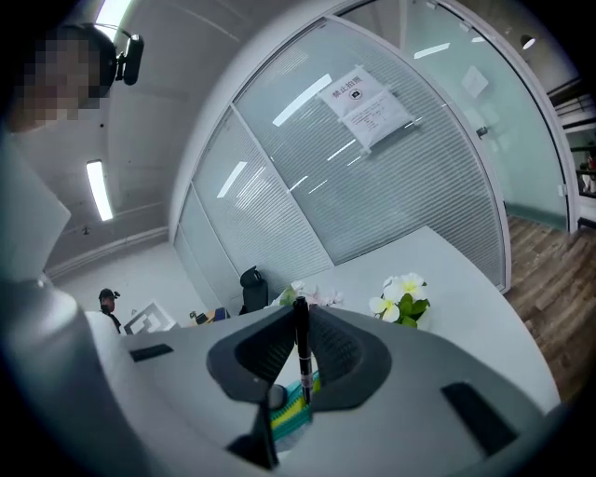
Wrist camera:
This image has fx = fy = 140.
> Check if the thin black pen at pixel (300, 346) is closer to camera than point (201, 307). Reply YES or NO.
YES.
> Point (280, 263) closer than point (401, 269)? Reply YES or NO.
NO.
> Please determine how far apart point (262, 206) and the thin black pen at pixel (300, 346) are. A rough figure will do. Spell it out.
Forty-two inches.
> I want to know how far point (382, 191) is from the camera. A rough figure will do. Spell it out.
Twenty-seven inches.
